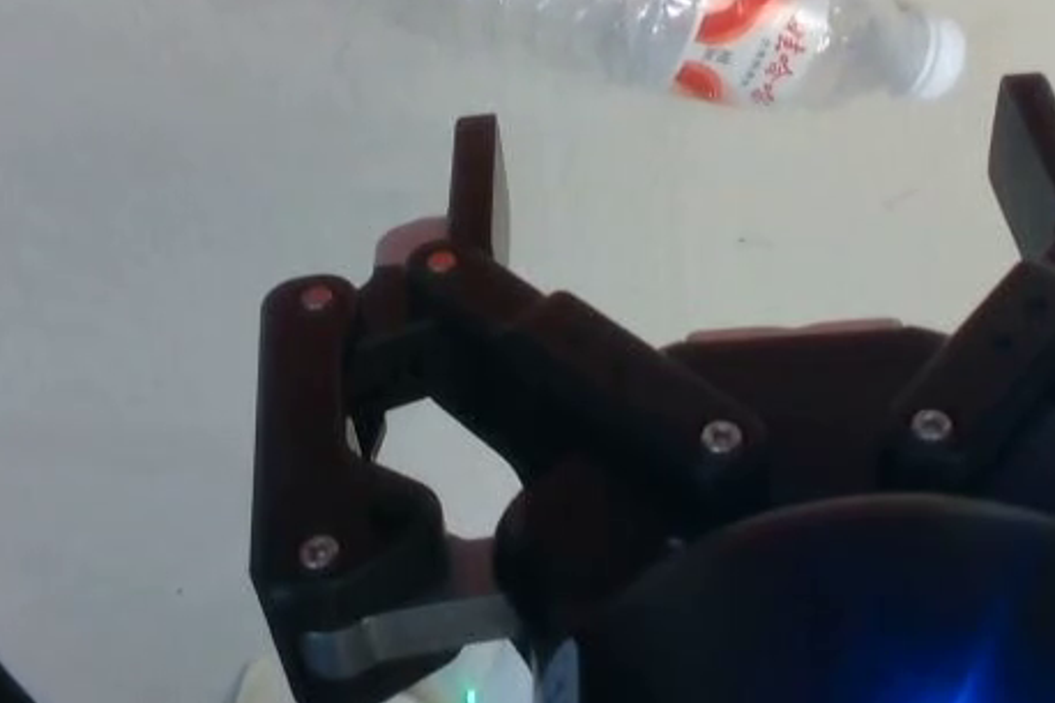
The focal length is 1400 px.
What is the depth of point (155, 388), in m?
0.671
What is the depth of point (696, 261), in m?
0.657
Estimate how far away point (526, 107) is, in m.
0.576
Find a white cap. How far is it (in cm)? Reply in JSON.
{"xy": [943, 70], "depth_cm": 53.3}
